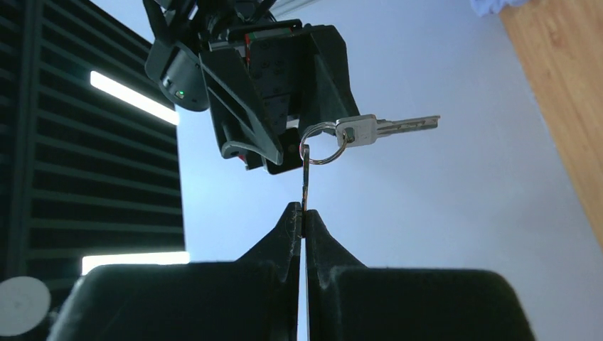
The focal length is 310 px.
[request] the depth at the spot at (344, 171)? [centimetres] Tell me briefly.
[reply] The spot at (344, 171) lies at roughly 74.6 centimetres from the camera.
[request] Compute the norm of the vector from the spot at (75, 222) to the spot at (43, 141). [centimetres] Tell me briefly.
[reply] The straight-line distance between the spot at (75, 222) and the spot at (43, 141) is 55.5 centimetres.
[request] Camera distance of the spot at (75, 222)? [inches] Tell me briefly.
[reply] From the viewpoint of this photo, the spot at (75, 222) is 78.8 inches away.
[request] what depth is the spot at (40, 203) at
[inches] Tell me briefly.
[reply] The distance between the lens and the spot at (40, 203) is 73.0 inches.
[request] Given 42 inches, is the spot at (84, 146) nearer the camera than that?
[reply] No.
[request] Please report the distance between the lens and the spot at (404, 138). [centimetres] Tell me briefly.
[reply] From the lens, the spot at (404, 138) is about 71.4 centimetres away.
